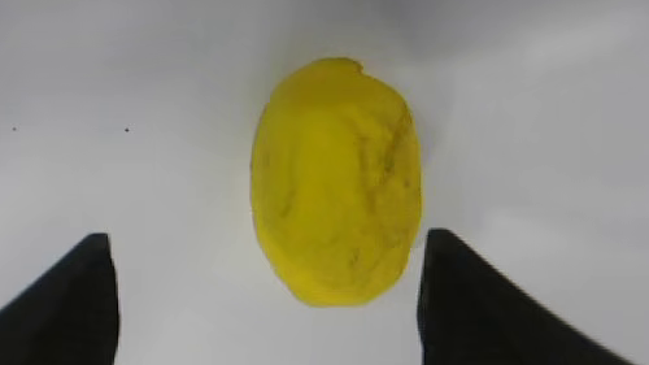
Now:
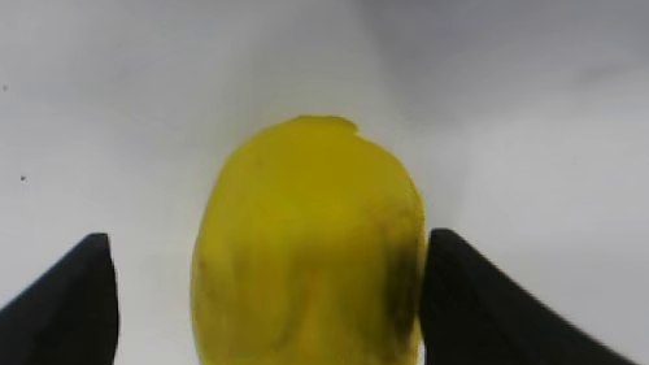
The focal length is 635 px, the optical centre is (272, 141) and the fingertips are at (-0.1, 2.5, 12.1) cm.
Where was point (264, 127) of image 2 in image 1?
[294, 69]
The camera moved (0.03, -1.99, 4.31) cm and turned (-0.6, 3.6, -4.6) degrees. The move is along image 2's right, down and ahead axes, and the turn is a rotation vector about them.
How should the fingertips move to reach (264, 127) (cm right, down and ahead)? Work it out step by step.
Same point in image 1: (294, 69)
Lens distortion: small
Without the rotation = (294, 69) rotated by (0.6, -3.6, 4.6) degrees = (260, 63)
Parallax in y = 63 - 127 = -64 px
Pixels from centre = 63 - 141 = -78 px
Depth = (focal length * move down - pixels from centre * move ahead) / parallax = (635 * (-1.99) - (-78) * 4.31) / (-64) = (-1263.65 - (-336.18)) / (-64) = -927.47 / (-64) = 14.5 cm
Right of the camera = (x - centre x) * depth / focal length = (264 - 272) * 14.5 / 635 = -0.2 cm
Down from the camera = (y - centre y) * depth / focal length = (127 - 141) * 14.5 / 635 = -0.3 cm
From the fingertips = (right, down, depth) - fingertips = (-0.2, -0.3, 14.5) - (-0.1, 2.5, 12.1) = (-0.1, -2.8, 2.4) cm
Between the fingers? no
